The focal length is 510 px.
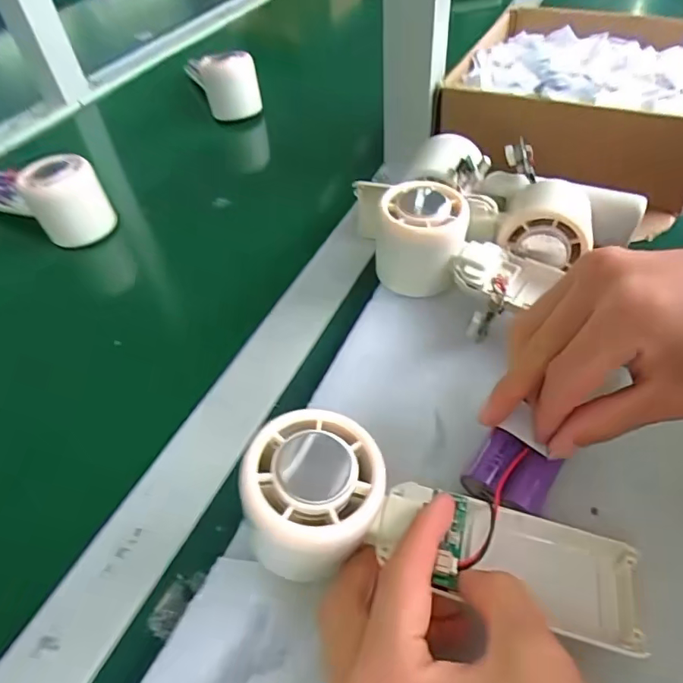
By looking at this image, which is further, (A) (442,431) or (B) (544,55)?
(B) (544,55)

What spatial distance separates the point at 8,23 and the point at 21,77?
5.7cm

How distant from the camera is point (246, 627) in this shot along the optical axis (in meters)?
0.212

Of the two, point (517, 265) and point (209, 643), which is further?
point (517, 265)

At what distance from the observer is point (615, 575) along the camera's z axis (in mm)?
210

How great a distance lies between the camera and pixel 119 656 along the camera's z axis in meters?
0.217

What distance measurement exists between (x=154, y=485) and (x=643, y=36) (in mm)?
567

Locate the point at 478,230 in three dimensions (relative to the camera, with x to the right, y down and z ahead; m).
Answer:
(0.093, -0.076, 0.345)

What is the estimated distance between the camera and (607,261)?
19.9 centimetres

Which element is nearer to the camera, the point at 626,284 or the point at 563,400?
the point at 626,284

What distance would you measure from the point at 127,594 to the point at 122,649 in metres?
0.023

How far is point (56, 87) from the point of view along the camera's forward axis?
588mm

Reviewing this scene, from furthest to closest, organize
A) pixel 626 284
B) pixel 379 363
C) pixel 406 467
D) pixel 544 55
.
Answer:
pixel 544 55, pixel 379 363, pixel 406 467, pixel 626 284

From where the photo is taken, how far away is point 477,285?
301 mm

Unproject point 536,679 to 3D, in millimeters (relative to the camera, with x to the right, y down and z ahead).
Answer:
(54, 95, 142)

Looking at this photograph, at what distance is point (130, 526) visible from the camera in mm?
254

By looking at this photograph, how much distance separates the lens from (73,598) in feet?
0.761

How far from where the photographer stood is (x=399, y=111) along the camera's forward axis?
484 millimetres

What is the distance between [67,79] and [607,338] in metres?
0.656

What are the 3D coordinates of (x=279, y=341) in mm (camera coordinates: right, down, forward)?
(-40, 0, 330)

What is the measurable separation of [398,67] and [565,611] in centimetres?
43.3

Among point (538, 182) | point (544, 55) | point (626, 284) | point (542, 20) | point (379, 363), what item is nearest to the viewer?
point (626, 284)

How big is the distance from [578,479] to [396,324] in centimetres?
13.4
